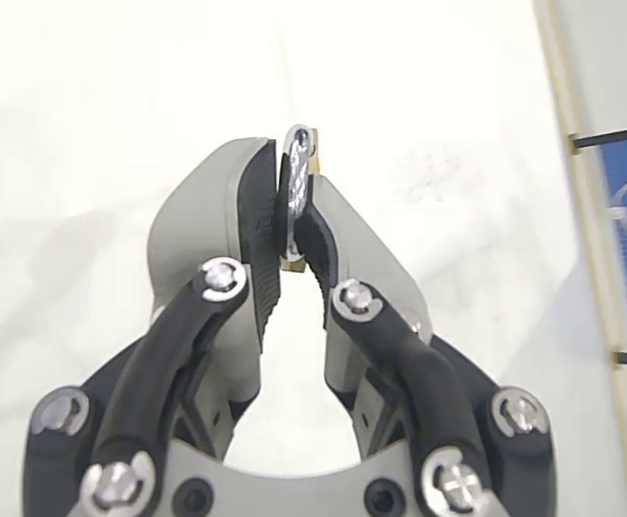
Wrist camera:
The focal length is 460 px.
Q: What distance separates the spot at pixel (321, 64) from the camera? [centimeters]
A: Roughly 29.5 cm.
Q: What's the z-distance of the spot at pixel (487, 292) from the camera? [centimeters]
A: About 48.5 cm.
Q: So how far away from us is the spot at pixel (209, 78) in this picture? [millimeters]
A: It's 233 mm away.
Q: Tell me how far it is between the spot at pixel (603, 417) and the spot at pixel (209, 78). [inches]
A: I'd say 147.4 in.
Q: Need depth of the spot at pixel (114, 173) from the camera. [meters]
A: The depth is 0.200 m.
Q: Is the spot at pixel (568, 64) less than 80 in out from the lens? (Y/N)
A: N
